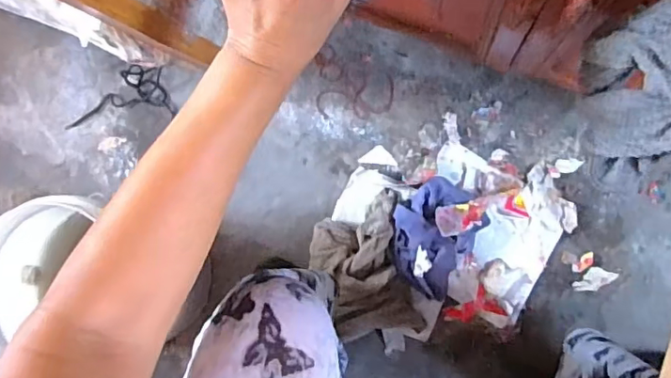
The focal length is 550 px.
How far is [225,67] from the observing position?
1.258 ft

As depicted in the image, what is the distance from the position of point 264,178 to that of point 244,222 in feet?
0.252

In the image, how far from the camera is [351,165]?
2.809ft

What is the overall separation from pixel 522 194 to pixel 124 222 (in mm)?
607

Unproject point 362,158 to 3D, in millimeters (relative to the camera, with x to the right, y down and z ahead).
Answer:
(42, -48, 853)

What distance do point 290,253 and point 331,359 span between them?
1.498 feet

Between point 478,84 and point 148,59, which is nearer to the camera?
point 148,59

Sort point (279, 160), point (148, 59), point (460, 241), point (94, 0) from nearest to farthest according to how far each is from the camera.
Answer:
point (94, 0) < point (148, 59) < point (460, 241) < point (279, 160)

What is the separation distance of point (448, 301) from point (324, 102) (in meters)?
0.361

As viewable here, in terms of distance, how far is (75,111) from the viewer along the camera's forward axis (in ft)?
3.096

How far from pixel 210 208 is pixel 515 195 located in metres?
0.545

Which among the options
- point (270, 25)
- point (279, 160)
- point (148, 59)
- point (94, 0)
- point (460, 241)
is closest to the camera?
point (270, 25)

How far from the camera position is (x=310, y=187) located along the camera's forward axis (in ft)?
2.832

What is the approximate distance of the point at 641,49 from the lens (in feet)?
1.055

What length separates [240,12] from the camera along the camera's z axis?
14.58 inches

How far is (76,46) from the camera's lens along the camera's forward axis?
36.84 inches

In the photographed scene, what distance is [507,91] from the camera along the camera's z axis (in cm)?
81.7

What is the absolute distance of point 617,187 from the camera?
40.7 centimetres

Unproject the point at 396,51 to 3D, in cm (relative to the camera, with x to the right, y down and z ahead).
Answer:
(9.4, -21.3, 84.4)

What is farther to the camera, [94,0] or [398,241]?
[398,241]

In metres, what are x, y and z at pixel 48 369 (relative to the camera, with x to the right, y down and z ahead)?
(-0.163, 0.102, 0.310)

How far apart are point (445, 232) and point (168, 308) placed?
476 millimetres

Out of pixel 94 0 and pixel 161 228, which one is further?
pixel 94 0
